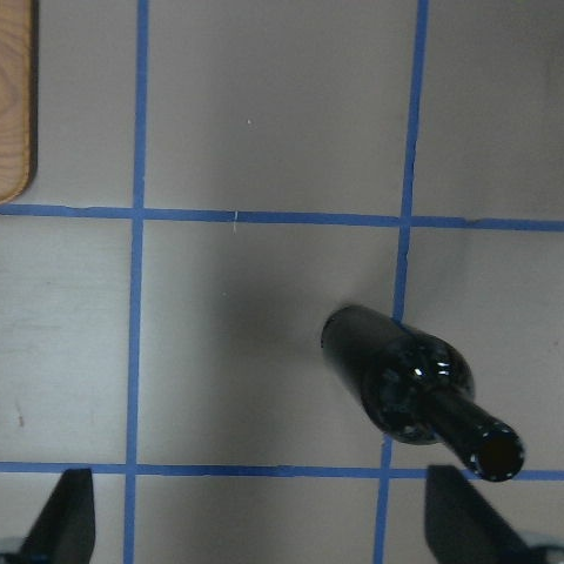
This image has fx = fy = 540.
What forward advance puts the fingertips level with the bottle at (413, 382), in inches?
6.6

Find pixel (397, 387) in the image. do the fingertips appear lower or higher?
lower

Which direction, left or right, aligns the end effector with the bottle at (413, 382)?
right

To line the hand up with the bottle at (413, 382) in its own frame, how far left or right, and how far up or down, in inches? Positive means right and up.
4.3, -0.8

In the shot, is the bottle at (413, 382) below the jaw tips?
no

